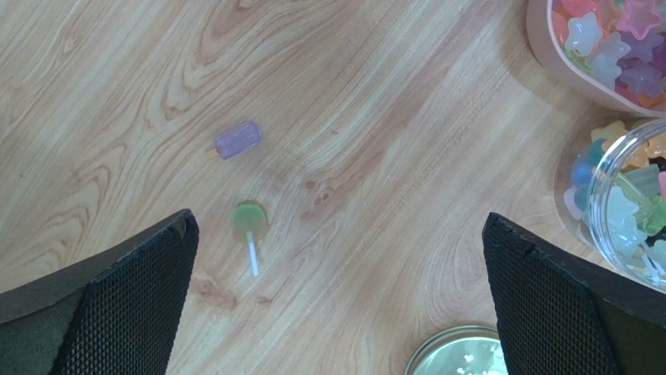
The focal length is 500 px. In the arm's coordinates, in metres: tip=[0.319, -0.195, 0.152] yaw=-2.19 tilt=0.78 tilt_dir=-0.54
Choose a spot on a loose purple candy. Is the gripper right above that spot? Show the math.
Loose purple candy: at (238, 140)
Going straight down, the gripper lands at: (358, 170)
Offset right in the image ~ -0.070 m
Offset up in the image ~ 0.018 m
Image right, in the arm's axes = (cos(yaw), sin(yaw)) = (cos(-2.19), sin(-2.19)) = (-0.580, -0.814)
Image up, in the arm's axes = (-sin(yaw), cos(yaw)) = (0.814, -0.580)
Move = offset right * image right + offset up * image up = -0.070 * (-0.580, -0.814) + 0.018 * (0.814, -0.580) = (0.055, 0.047) m
Target = tip + move = (0.319, -0.195) + (0.055, 0.047) = (0.374, -0.148) m
Distance to move = sqrt(0.055**2 + 0.047**2) = 0.072 m
Lined up (within 0.02 m)? 0.072 >= 0.02, so no
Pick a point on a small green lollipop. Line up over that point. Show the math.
Small green lollipop: at (249, 220)
Going straight down, the gripper lands at: (358, 170)
Offset right in the image ~ -0.063 m
Offset up in the image ~ -0.030 m
Image right, in the arm's axes = (cos(yaw), sin(yaw)) = (cos(-2.19), sin(-2.19)) = (-0.580, -0.814)
Image up, in the arm's axes = (-sin(yaw), cos(yaw)) = (0.814, -0.580)
Move = offset right * image right + offset up * image up = -0.063 * (-0.580, -0.814) + (-0.030) * (0.814, -0.580) = (0.012, 0.069) m
Target = tip + move = (0.319, -0.195) + (0.012, 0.069) = (0.331, -0.126) m
Distance to move = sqrt(0.012**2 + 0.069**2) = 0.070 m
Already lined up (within 0.02 m)? 0.070 >= 0.02, so no
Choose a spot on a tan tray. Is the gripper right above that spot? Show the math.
Tan tray: at (545, 21)
Going straight down, the gripper lands at: (358, 170)
Offset right in the image ~ 0.092 m
Offset up in the image ~ 0.080 m
Image right, in the arm's axes = (cos(yaw), sin(yaw)) = (cos(-2.19), sin(-2.19)) = (-0.580, -0.814)
Image up, in the arm's axes = (-sin(yaw), cos(yaw)) = (0.814, -0.580)
Move = offset right * image right + offset up * image up = 0.092 * (-0.580, -0.814) + 0.080 * (0.814, -0.580) = (0.012, -0.121) m
Target = tip + move = (0.319, -0.195) + (0.012, -0.121) = (0.331, -0.316) m
Distance to move = sqrt(0.012**2 + (-0.121)**2) = 0.122 m
Lined up (within 0.02 m)? 0.122 >= 0.02, so no
